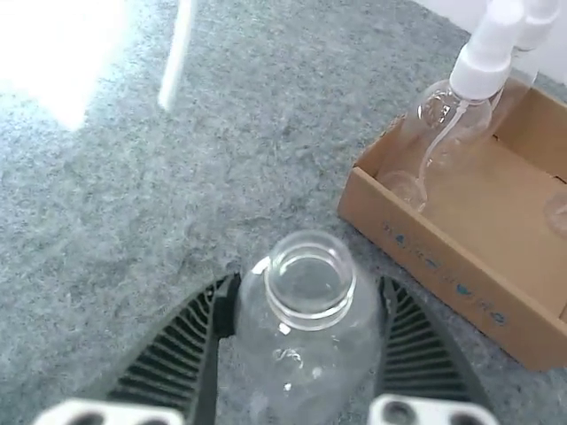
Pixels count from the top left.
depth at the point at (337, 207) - 11.4 inches
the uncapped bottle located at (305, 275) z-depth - 4.2 inches
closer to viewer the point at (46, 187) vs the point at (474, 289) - the point at (474, 289)
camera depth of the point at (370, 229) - 10.4 inches
